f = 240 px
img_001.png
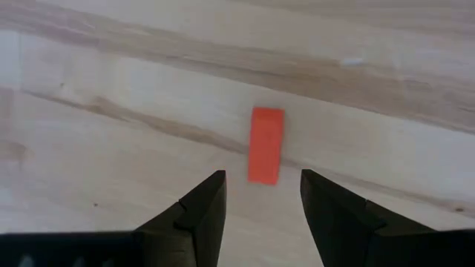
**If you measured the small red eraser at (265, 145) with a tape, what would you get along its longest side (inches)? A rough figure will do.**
2

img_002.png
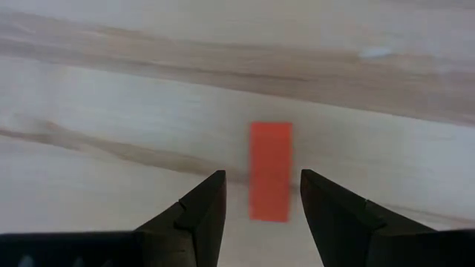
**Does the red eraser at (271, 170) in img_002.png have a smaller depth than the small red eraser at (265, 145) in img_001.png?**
Yes.

